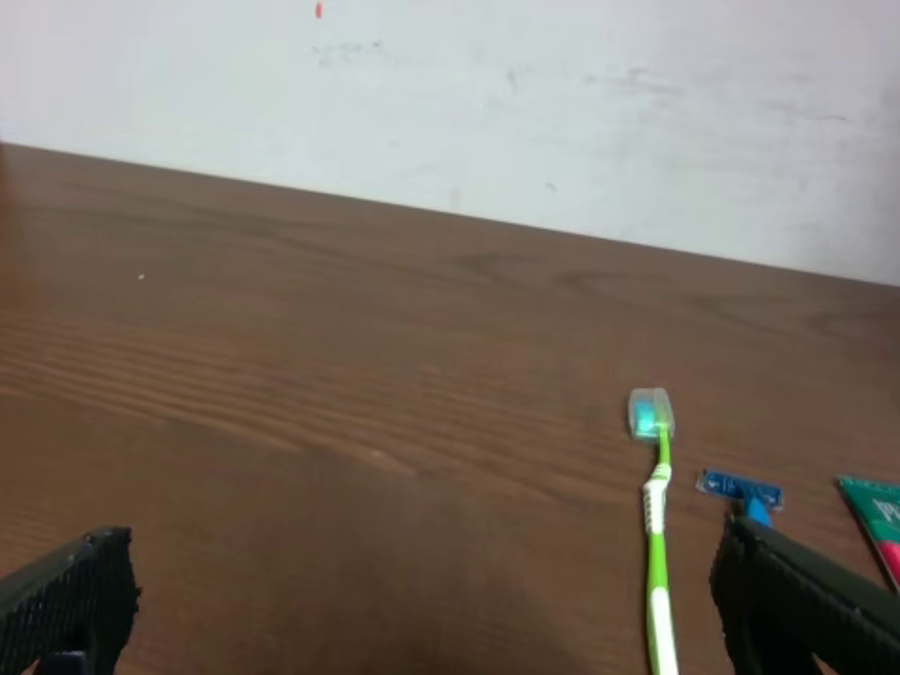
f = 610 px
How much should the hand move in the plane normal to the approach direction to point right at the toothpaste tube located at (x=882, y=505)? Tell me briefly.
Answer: Move 25 centimeters right and 14 centimeters down.
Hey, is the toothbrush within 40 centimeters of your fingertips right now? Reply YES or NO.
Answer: YES.
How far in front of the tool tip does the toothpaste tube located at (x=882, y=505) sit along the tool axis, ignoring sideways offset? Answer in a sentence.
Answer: To be level with the toothpaste tube, the gripper must still advance 17 centimeters.
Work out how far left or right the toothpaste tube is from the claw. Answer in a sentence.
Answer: Laterally, the toothpaste tube lies away from the gripper tips by 25 centimeters right.
